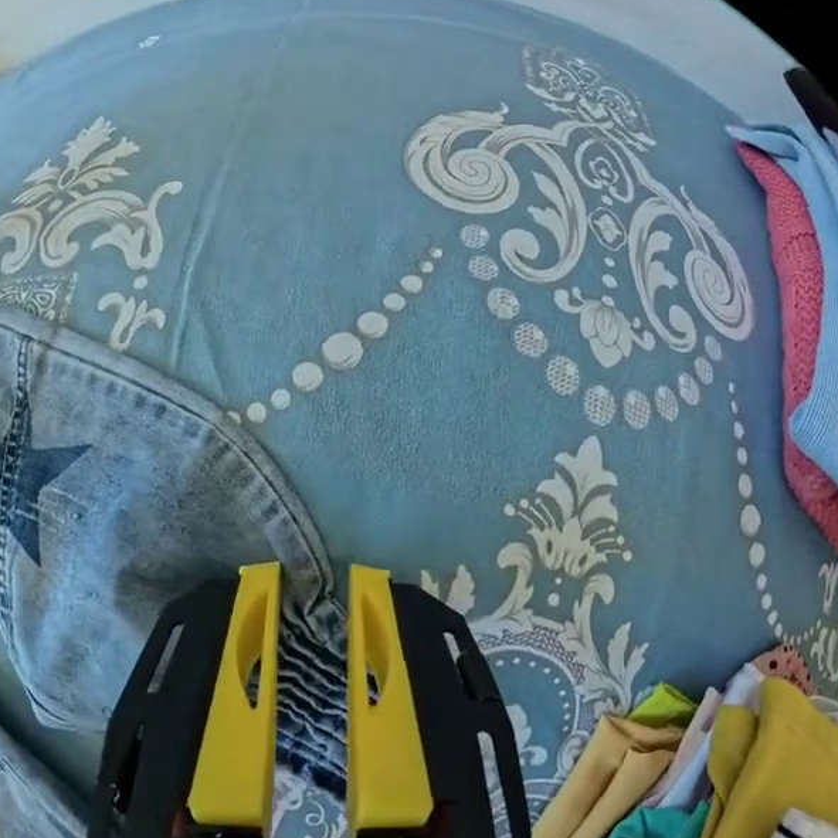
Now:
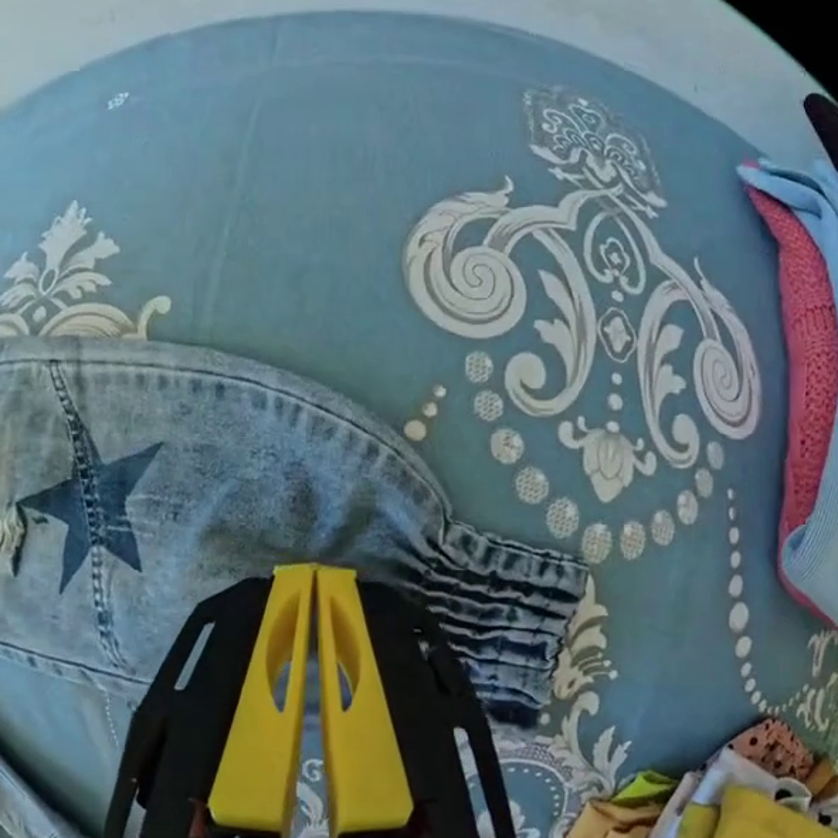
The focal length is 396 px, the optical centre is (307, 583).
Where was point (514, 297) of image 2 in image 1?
[507, 186]
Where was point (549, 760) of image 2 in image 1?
[559, 653]
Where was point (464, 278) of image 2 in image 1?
[461, 169]
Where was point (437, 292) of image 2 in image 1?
[435, 178]
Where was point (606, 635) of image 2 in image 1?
[617, 507]
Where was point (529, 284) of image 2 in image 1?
[522, 179]
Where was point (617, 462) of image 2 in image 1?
[614, 332]
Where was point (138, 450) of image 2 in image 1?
moved
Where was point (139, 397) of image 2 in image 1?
moved
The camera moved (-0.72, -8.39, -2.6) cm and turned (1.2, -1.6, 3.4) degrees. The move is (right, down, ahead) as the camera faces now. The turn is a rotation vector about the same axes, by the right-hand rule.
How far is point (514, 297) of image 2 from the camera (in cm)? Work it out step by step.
In image 1: (507, 186)
Lens distortion: too large to triangulate
Estimated depth ≈ 18.2 cm
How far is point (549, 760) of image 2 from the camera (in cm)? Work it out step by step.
In image 1: (559, 653)
Lens distortion: too large to triangulate
Estimated depth ≈ 22.7 cm
